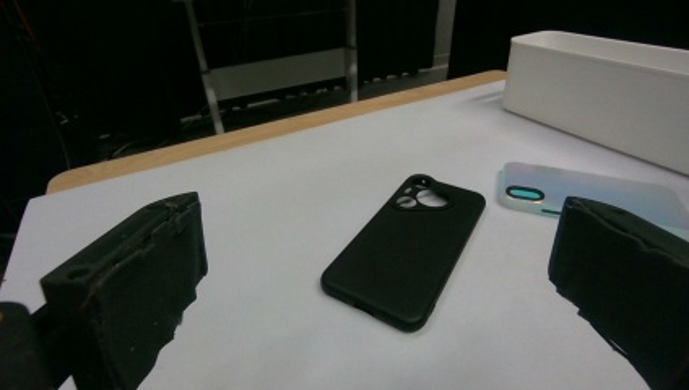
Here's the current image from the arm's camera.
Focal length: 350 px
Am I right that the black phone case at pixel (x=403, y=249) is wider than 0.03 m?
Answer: yes
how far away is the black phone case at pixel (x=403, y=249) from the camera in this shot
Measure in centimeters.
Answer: 26.3 cm from the camera.
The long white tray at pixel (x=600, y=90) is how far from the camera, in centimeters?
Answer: It's about 38.3 cm away.
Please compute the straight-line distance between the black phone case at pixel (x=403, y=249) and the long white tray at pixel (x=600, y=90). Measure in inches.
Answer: Estimated: 12.1 in.
